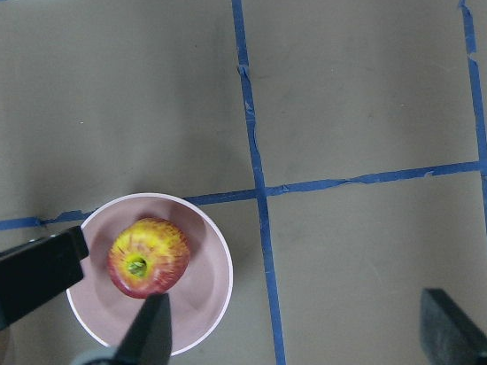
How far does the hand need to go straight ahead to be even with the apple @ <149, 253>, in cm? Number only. 20.0
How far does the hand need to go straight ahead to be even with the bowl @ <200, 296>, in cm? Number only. 26.1
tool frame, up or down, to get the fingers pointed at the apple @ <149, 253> down
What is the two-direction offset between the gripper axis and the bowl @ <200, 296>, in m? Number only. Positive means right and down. [-0.078, 0.118]
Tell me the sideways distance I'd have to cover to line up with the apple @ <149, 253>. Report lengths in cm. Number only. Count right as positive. -11.3
